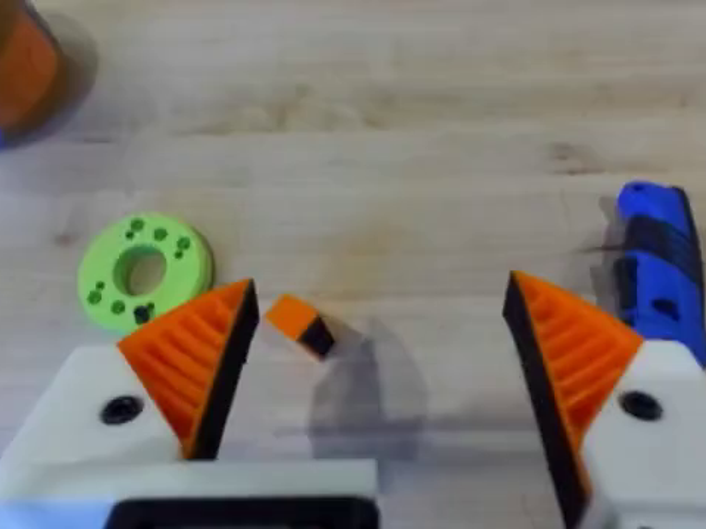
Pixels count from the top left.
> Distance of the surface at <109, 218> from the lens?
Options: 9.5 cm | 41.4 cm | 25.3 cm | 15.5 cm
41.4 cm
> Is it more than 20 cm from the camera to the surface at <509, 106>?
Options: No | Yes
Yes
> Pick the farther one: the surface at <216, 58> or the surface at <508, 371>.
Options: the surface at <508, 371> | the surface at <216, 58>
the surface at <216, 58>
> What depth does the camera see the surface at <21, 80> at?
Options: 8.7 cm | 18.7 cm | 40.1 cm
40.1 cm
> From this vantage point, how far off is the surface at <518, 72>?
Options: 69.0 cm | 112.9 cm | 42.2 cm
42.2 cm
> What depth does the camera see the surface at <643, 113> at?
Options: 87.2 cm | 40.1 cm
40.1 cm
